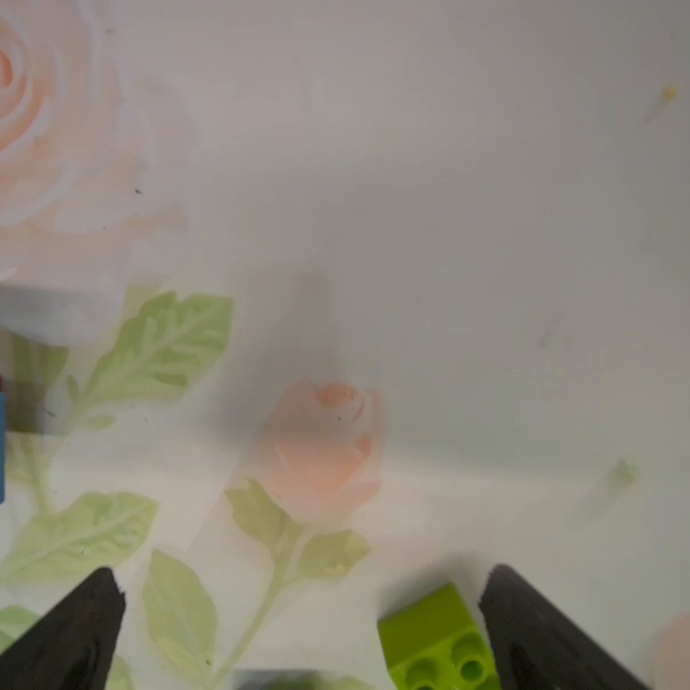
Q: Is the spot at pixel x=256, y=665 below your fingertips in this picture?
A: Yes.
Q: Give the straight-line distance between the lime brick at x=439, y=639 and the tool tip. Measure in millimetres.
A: Straight-line range from the fingertips to the lime brick at x=439, y=639: 63 mm.
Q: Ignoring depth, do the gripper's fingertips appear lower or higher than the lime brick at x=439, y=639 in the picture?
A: In the picture, the gripper's fingertips appear higher than the lime brick at x=439, y=639.
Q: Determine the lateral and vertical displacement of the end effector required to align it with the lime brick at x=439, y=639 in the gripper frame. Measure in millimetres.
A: The sideways and vertical offset from the gripper's axis to the lime brick at x=439, y=639 is 44 mm to the right and 44 mm down.
